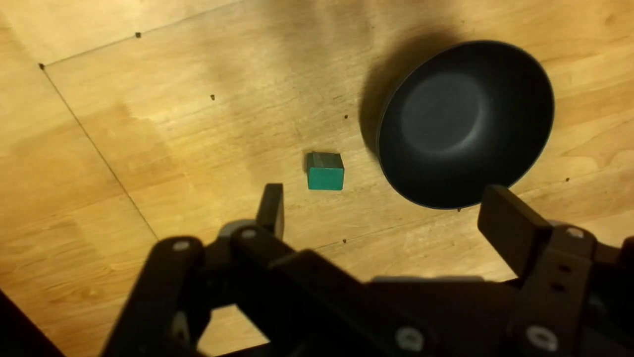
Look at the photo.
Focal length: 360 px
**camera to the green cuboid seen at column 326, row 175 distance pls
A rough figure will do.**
40 cm

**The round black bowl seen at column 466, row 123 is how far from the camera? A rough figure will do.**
42 cm

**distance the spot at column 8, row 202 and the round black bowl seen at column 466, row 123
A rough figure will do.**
55 cm

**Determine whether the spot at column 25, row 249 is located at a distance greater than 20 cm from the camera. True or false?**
True

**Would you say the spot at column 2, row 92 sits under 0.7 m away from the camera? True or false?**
True

